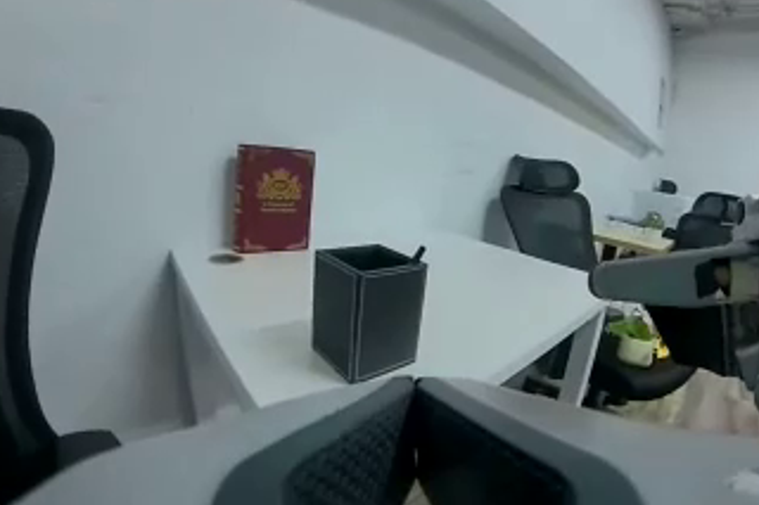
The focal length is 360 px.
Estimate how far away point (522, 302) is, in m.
0.59
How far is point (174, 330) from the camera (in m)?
0.65
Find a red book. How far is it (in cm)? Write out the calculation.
Pixel: (276, 179)
Opposite edges: (234, 198), (310, 201)
Span in the image = √((310 − 234)² + (201 − 198)²) = 76 px
Actual span ≈ 15.7 cm
Distance = focal length × actual span ÷ span in the image = 360 × 15.7 ÷ 76 = 74.4 cm
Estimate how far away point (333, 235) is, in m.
0.91
